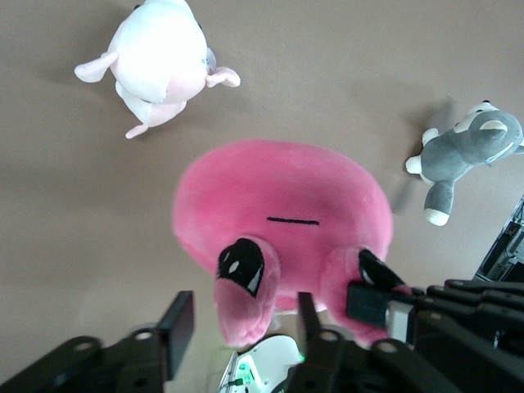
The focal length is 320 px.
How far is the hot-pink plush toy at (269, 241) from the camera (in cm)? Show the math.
Actual size ≈ 17.0 cm
Endpoints: (181, 243), (390, 240)
Apparent size = √((390 - 181)² + (243 - 240)²) = 209 px
Distance = focal length · actual size / apparent size = 320 · 17.0 / 209 = 26.0 cm
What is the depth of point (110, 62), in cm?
30.9
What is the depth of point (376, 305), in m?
0.194
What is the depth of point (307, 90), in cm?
56.6
